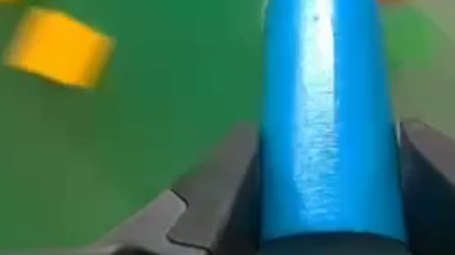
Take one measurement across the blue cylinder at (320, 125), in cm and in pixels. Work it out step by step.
Physical size ~ 2.6 cm
Edge pixels: (262, 125), (395, 125)
Size in pixels = 395 - 262 = 133 px
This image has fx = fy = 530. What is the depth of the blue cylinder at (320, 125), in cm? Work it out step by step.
Distance from the camera = focal length * physical size / size in pixels = 530 * 2.6 / 133 = 10.4 cm
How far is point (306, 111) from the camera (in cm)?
9.7
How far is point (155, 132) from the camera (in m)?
0.296
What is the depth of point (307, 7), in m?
0.111
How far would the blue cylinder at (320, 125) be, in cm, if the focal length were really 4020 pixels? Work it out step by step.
Distance from the camera = focal length * physical size / size in pixels = 4020 * 2.6 / 133 = 78.6 cm
